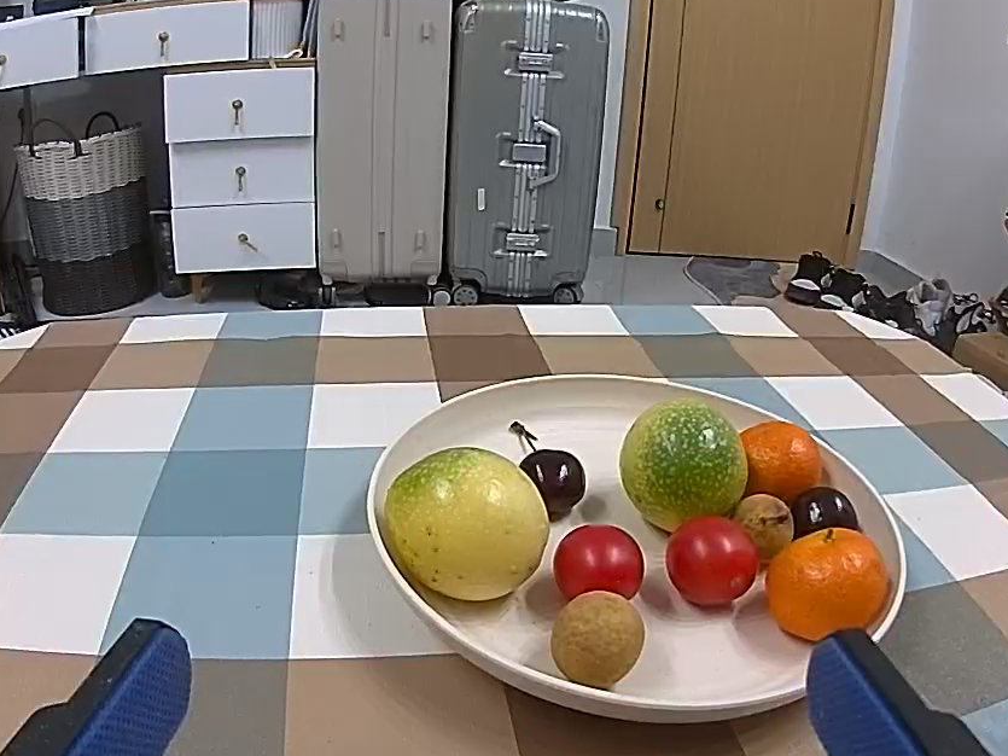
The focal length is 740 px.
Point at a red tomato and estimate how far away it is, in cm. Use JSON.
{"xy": [594, 557], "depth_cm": 22.9}
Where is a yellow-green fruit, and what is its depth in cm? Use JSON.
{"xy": [467, 523], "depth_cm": 21.9}
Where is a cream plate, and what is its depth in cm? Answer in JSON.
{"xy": [709, 659], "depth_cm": 22.2}
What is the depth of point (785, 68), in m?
2.057
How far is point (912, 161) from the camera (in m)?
2.089
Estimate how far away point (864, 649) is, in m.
0.097
